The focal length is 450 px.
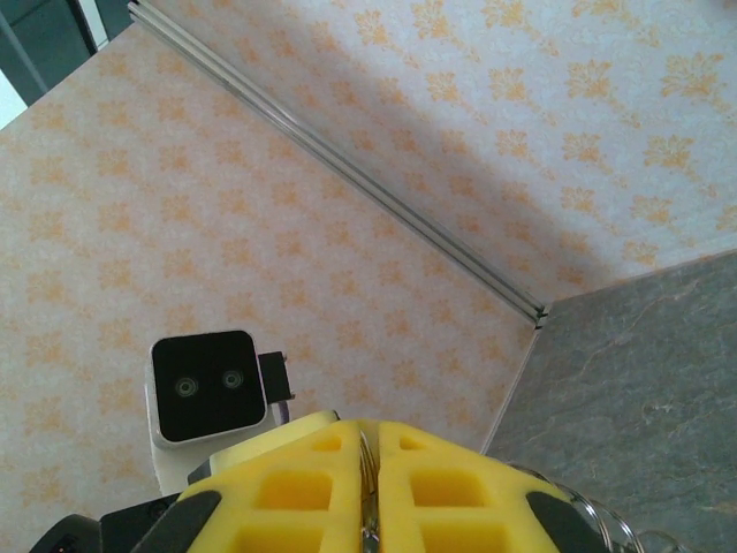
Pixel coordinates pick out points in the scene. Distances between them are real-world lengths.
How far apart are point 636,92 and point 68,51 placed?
2.890 meters

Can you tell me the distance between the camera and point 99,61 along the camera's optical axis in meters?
0.776

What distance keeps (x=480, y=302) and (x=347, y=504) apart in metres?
0.866

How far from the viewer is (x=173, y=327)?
71.5cm

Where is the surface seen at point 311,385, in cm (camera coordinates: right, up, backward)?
(-10.4, -19.1, -76.2)

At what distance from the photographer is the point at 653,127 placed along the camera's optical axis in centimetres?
49.4

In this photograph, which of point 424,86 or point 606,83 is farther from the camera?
point 424,86

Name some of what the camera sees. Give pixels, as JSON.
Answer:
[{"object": "keyring", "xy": [369, 498]}]

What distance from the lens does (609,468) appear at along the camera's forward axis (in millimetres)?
507

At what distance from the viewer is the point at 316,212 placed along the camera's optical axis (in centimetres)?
83.6

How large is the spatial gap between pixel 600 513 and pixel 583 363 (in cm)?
23.1

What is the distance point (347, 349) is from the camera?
2.607 ft

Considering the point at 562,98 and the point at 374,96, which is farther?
the point at 374,96

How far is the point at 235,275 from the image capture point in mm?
764

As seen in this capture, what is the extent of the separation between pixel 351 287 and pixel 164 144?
1.352 feet

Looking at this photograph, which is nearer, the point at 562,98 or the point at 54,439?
the point at 562,98

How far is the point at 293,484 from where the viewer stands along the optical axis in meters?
0.072

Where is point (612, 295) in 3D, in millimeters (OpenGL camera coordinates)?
(377, -36, -706)
